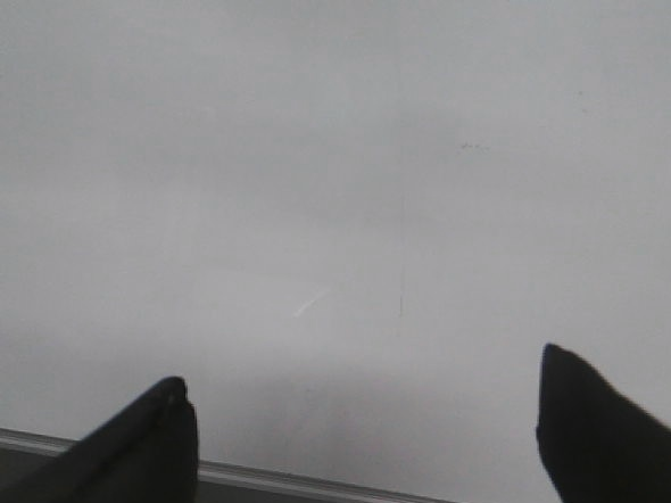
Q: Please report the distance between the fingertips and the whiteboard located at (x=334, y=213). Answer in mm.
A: 189 mm from the fingertips.
